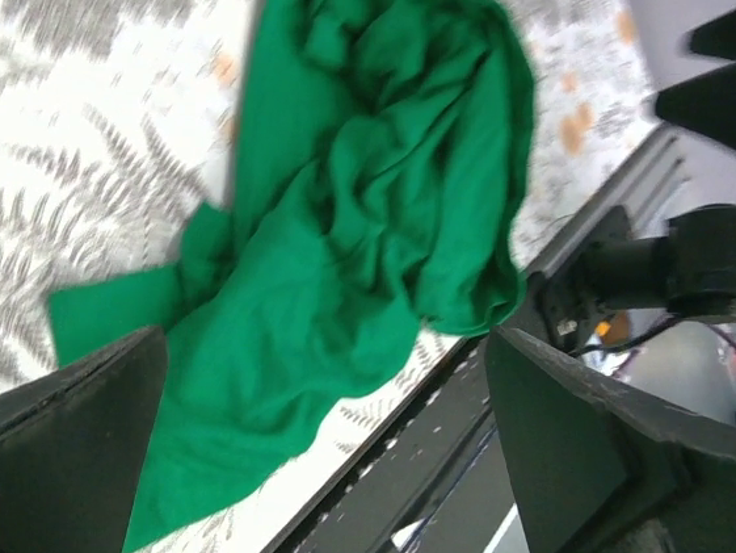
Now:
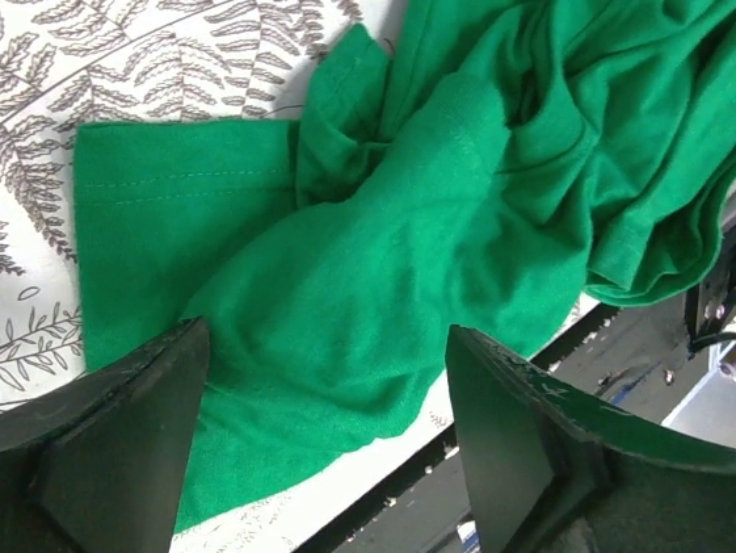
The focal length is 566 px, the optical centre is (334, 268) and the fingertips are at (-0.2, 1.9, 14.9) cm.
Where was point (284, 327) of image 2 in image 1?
[193, 384]
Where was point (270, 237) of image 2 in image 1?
[173, 333]
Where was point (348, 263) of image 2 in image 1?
[222, 335]
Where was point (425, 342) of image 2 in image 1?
[290, 379]
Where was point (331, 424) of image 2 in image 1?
[243, 446]
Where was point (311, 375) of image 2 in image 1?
[221, 413]
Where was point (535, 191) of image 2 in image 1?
[355, 269]
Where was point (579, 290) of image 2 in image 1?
[417, 329]
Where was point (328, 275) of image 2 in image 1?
[211, 345]
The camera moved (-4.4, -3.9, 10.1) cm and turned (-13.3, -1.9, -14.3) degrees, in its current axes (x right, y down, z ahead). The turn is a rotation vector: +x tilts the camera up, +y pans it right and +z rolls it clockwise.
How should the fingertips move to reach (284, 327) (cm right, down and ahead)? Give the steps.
In image 1: (193, 384)
Lens distortion: small
Corrected for the turn = (193, 384) rotated by (13.3, 1.9, 14.3) degrees = (207, 217)
Parallax in y = 217 − 327 = -110 px
Pixels from centre = 217 − 268 = -51 px
Depth = (focal length × move down − pixels from centre × move ahead) ÷ parallax = (566 × (-3.9) − (-51) × 10.1) ÷ (-110) = (-2207.4 − (-515.1)) ÷ (-110) = -1692.3 ÷ (-110) = 15.4 cm
Right of the camera = (x − centre x) × depth ÷ focal length = (284 − 334) × 15.4 ÷ 566 = -1.4 cm
Down from the camera = (y − centre y) × depth ÷ focal length = (327 − 268) × 15.4 ÷ 566 = 1.6 cm
From the fingertips = (right, down, depth) − fingertips = (-1.4, 1.6, 15.4) − (-0.2, 1.9, 14.9) = (-1.2, -0.3, 0.5) cm
Between the fingers? maybe
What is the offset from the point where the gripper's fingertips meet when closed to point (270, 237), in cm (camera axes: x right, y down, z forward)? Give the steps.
In image 1: (173, 333)
Lens distortion: small
Corrected for the turn = (173, 333) rotated by (13.3, 1.9, 14.3) degrees = (197, 163)
Parallax in y = 163 − 237 = -74 px
Pixels from centre = 163 − 268 = -105 px
Depth = (focal length × move down − pixels from centre × move ahead) ÷ parallax = (566 × (-3.9) − (-105) × 10.1) ÷ (-74) = (-2207.4 − (-1060.5)) ÷ (-74) = -1146.9 ÷ (-74) = 15.5 cm
Right of the camera = (x − centre x) × depth ÷ focal length = (270 − 334) × 15.5 ÷ 566 = -1.8 cm
Down from the camera = (y − centre y) × depth ÷ focal length = (237 − 268) × 15.5 ÷ 566 = -0.8 cm
From the fingertips = (right, down, depth) − fingertips = (-1.8, -0.8, 15.5) − (-0.2, 1.9, 14.9) = (-1.6, -2.7, 0.6) cm
Between the fingers? no
